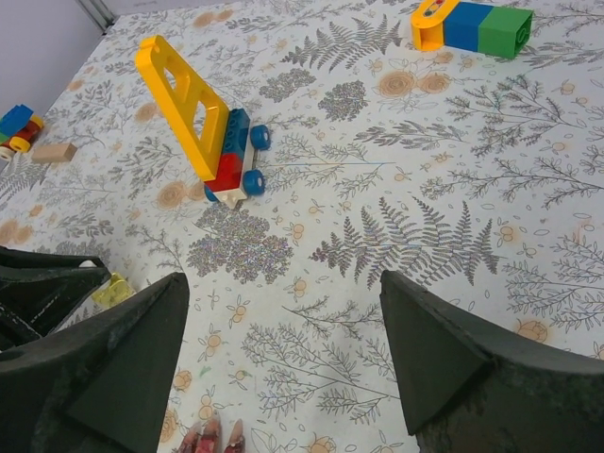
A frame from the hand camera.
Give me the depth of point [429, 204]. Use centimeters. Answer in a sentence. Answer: It's about 37.0 cm away.
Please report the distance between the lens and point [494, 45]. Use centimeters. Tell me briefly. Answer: Roughly 42.2 cm from the viewpoint.
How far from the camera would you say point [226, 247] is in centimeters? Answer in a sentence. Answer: That's 41.9 cm.
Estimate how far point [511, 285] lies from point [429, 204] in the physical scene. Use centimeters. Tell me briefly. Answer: Best guess: 9.7 cm.
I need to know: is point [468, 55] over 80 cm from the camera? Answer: no
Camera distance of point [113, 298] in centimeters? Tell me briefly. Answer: Close to 40.8 cm.
